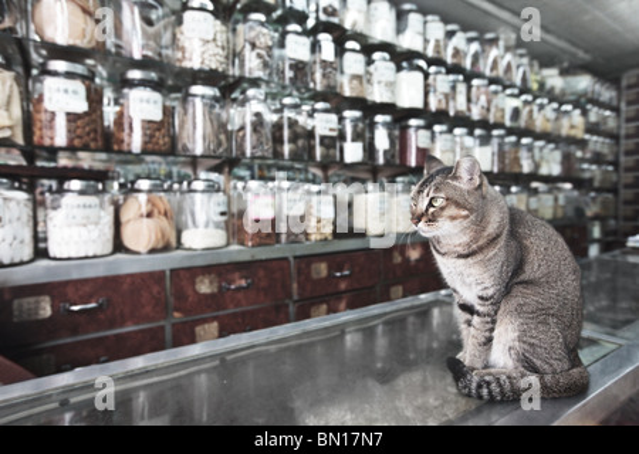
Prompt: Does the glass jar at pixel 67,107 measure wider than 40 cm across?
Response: no

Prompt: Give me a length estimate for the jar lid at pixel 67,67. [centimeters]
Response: 12.7 cm

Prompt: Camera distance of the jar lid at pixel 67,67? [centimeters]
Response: 112.5 cm

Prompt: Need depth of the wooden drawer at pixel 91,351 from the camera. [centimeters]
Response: 109.7 cm

